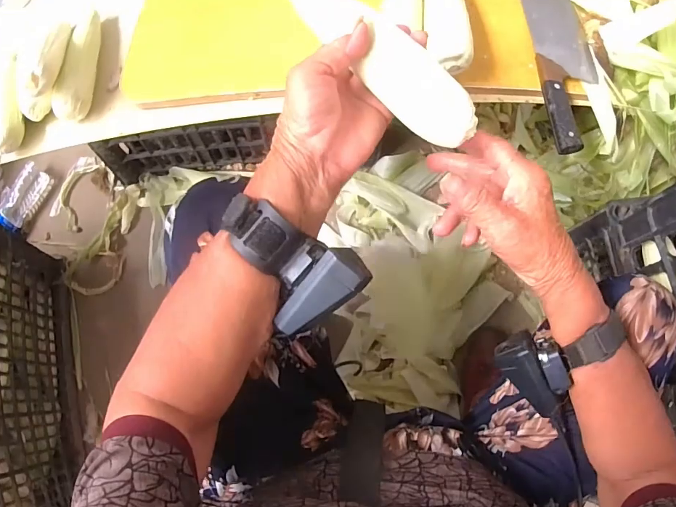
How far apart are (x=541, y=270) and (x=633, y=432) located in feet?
0.506

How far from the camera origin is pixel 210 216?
314 millimetres

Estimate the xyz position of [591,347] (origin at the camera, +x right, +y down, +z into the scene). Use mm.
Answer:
(180, 71, 279)

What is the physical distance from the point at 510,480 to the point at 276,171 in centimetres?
33.0

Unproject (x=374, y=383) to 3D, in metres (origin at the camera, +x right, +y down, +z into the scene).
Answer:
(0.049, 0.191, 0.635)

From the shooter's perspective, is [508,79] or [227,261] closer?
[227,261]

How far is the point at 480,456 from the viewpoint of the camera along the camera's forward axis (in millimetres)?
366

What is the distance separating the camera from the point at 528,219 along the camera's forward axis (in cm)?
27.7

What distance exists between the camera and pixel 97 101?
0.460 meters

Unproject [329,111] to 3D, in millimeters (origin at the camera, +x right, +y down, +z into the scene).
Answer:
(-7, -87, 267)

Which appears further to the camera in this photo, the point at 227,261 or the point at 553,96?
the point at 553,96

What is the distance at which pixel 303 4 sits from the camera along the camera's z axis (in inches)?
11.90

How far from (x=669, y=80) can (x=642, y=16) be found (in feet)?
0.340

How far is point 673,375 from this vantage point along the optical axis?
424 millimetres

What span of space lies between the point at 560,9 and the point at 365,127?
432 millimetres

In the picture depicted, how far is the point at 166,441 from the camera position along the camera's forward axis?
235mm

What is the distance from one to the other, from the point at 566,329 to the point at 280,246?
0.208m

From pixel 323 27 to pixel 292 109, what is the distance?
0.086 meters

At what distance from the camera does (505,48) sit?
47.0cm

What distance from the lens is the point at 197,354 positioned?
26.1cm
